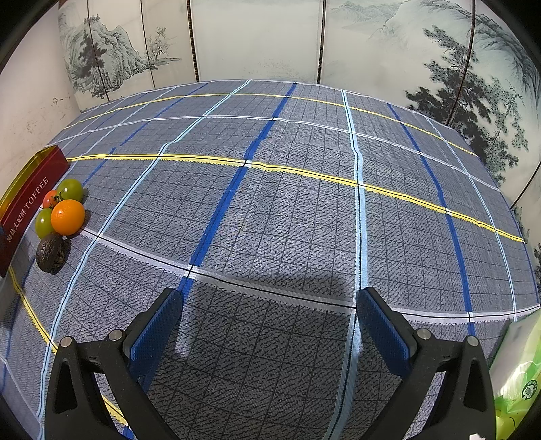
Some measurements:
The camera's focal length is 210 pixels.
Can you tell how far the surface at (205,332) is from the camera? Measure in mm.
99 millimeters
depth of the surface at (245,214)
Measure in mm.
147 millimeters
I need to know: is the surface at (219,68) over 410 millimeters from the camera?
yep
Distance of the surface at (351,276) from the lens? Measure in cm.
11.8 centimeters
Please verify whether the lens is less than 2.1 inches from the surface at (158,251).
nope
